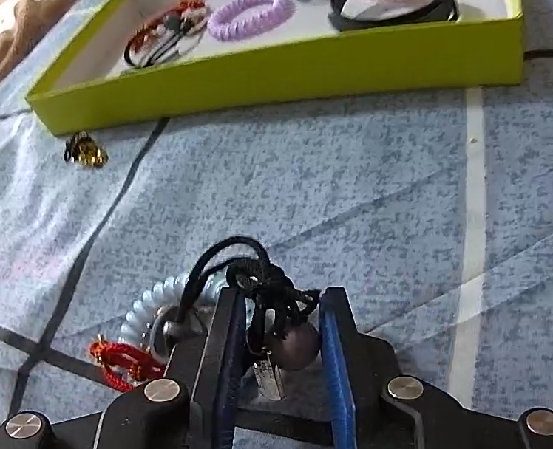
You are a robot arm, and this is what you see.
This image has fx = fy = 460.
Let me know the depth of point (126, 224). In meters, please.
It's roughly 0.191 meters from the lens.
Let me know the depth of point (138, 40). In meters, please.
It's roughly 0.291 meters from the lens.
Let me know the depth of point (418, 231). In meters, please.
It's roughly 0.146 meters from the lens.
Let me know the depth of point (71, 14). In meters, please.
It's roughly 0.433 meters from the lens.
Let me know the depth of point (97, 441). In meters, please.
It's roughly 0.065 meters from the lens.
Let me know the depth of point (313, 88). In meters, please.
It's roughly 0.194 meters from the lens.
